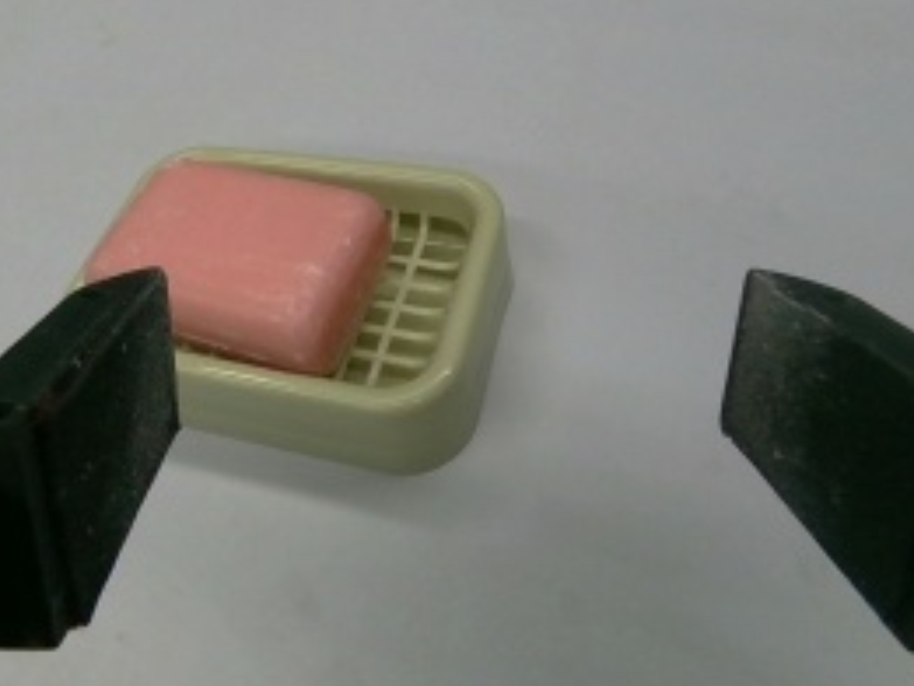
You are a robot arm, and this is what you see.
Input: What does the pink soap bar measure lengthwise? Answer in cm.
Output: About 7.7 cm.
Input: 2 cm of clearance, enough for the pink soap bar? Answer yes or no.
Output: No.
Input: What is the depth value of the pink soap bar? Answer in cm.
Output: About 20.3 cm.
